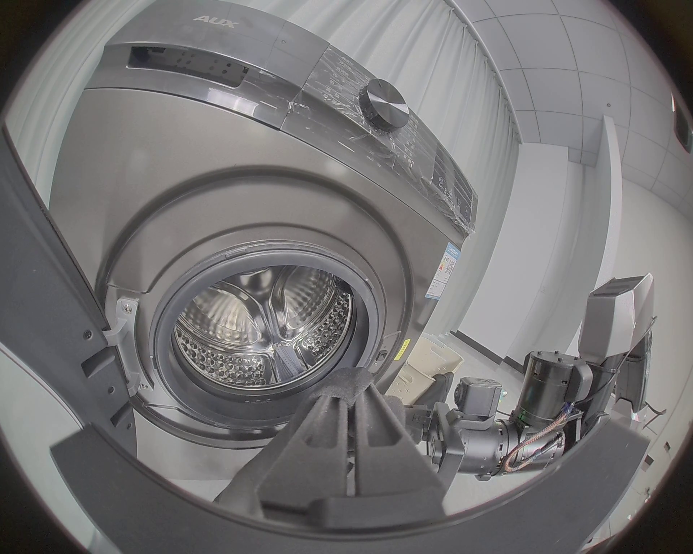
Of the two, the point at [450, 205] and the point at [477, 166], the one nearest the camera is the point at [450, 205].
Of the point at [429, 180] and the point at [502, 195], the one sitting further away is the point at [502, 195].
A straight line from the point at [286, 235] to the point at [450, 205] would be 25.5 centimeters long.
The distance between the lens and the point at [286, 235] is 18.3 centimeters.
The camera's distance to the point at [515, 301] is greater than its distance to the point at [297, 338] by 109.7 centimeters.
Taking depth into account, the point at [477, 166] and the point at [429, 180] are 158.3 centimeters apart.
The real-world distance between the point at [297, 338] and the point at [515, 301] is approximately 235.5 centimeters.
